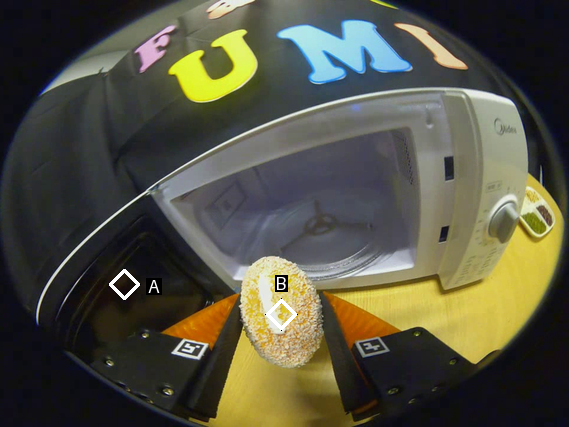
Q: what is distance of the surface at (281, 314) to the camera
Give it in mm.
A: 100 mm
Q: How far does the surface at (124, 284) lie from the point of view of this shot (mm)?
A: 135 mm
